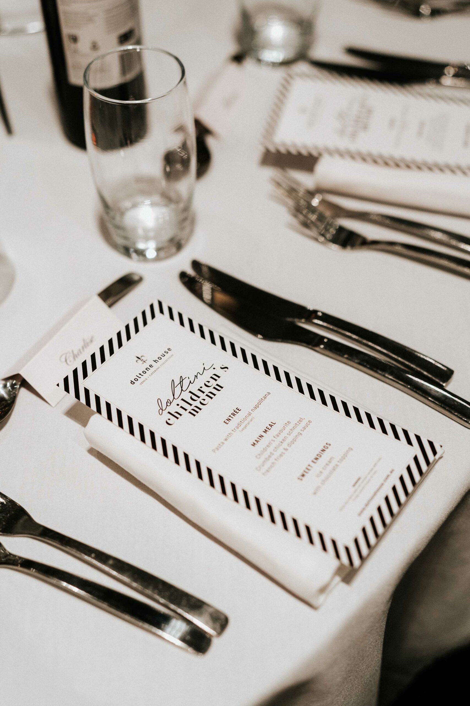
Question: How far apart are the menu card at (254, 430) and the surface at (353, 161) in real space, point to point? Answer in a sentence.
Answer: The vector from the menu card at (254, 430) to the surface at (353, 161) has a length of 260 mm.

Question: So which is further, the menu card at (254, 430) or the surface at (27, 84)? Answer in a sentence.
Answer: Of the two, the menu card at (254, 430) and the surface at (27, 84), the farther is the surface at (27, 84).

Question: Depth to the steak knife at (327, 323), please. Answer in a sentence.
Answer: From the lens, the steak knife at (327, 323) is about 476 mm away.

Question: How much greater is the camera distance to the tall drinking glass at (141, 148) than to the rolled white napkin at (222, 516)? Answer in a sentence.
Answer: The extra depth of the tall drinking glass at (141, 148) over the rolled white napkin at (222, 516) is 161 mm.

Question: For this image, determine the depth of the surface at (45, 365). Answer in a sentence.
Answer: The distance between the lens and the surface at (45, 365) is 443 mm.

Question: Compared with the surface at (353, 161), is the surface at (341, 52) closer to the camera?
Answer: no

